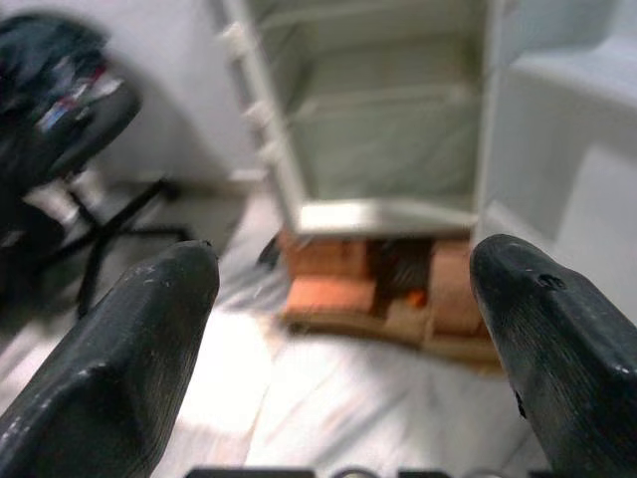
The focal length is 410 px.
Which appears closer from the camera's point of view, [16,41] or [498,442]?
[498,442]

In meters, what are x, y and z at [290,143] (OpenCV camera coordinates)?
(-0.065, -0.194, 0.835)

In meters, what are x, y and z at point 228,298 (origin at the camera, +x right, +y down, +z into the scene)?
(-0.260, 0.166, 1.127)

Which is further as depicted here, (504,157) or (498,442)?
(498,442)

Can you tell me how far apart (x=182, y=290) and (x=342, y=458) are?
0.822 meters

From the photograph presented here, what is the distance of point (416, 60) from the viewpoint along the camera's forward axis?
83.0 centimetres

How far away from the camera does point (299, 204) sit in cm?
90.0

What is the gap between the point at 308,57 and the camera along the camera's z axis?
90.7cm

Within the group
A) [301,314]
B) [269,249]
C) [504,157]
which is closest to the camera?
[504,157]

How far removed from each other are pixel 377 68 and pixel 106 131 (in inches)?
26.99

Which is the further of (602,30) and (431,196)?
(431,196)

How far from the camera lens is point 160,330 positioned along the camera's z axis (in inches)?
2.65

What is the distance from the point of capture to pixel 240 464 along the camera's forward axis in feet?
2.633

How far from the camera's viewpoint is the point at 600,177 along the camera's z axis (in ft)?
1.538

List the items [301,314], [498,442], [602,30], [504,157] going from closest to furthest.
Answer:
1. [602,30]
2. [504,157]
3. [498,442]
4. [301,314]

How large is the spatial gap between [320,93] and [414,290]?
1.662 feet

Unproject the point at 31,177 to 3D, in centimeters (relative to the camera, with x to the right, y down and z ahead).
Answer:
(-63.6, -13.2, 88.4)

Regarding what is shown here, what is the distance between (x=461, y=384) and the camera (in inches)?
33.30

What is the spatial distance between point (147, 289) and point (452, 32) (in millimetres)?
949

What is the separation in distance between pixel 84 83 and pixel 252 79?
25.18 inches

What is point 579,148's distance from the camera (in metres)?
0.466

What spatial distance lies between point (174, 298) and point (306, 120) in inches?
30.48

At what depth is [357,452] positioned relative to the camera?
2.580 feet
